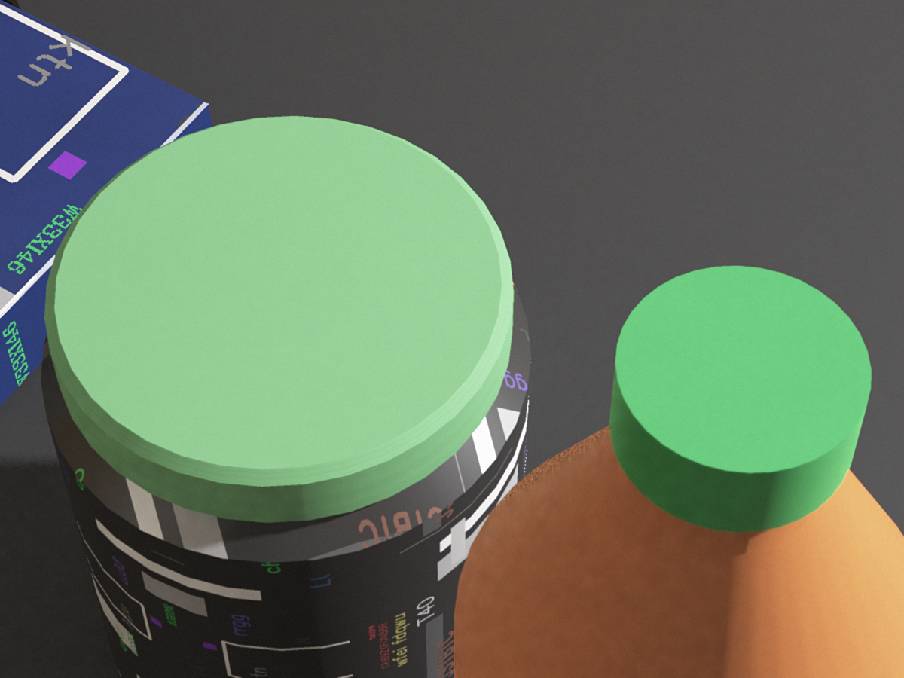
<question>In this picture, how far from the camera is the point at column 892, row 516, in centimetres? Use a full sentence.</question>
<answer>In camera coordinates, the point at column 892, row 516 has a depth of 47.6 cm.</answer>
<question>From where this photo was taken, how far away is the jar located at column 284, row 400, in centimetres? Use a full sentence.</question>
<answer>The camera is separated from the jar located at column 284, row 400 by 34.7 cm.</answer>
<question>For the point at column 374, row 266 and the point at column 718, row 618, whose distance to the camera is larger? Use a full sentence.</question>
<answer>Of the point at column 374, row 266 and the point at column 718, row 618, the camera is farther from the point at column 374, row 266.</answer>
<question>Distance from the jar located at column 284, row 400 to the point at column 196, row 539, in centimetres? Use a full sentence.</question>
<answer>Taking depth into account, the point at column 196, row 539 and the jar located at column 284, row 400 are 2.8 cm apart.</answer>
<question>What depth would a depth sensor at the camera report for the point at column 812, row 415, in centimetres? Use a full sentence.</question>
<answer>The distance between the lens and the point at column 812, row 415 is 24.5 cm.</answer>
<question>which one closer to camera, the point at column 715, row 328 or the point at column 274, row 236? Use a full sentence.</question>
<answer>Between the point at column 715, row 328 and the point at column 274, row 236, the one closer to the camera is the point at column 715, row 328.</answer>
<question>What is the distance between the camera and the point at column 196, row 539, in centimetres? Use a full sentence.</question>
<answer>From the lens, the point at column 196, row 539 is about 35.3 cm away.</answer>
